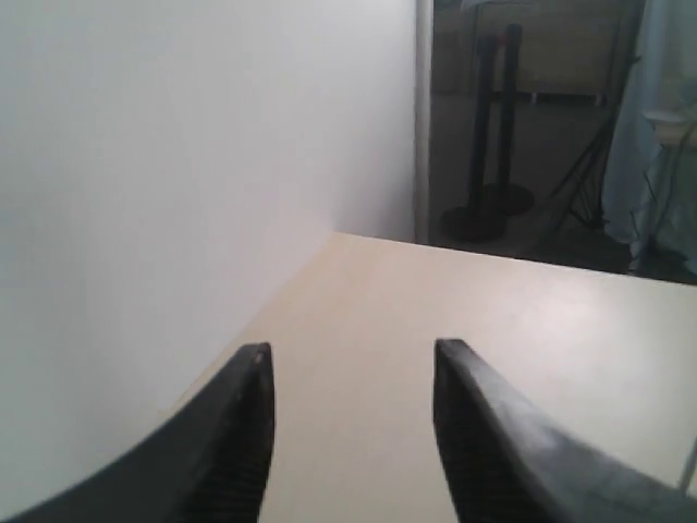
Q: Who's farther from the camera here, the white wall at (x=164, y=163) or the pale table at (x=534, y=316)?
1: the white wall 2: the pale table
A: 2: the pale table
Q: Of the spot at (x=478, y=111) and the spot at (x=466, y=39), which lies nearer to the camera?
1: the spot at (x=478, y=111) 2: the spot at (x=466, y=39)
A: 1: the spot at (x=478, y=111)
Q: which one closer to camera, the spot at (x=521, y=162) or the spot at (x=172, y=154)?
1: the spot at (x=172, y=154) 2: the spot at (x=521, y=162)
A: 1: the spot at (x=172, y=154)
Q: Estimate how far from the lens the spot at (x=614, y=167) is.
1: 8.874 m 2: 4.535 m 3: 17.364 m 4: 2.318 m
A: 4: 2.318 m
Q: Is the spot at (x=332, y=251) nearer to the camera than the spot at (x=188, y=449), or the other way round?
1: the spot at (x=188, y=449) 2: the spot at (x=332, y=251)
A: 1: the spot at (x=188, y=449)
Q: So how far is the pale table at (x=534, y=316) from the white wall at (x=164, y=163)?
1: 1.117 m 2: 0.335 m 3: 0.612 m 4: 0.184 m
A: 3: 0.612 m
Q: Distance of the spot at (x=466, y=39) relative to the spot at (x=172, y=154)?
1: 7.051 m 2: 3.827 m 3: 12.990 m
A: 2: 3.827 m
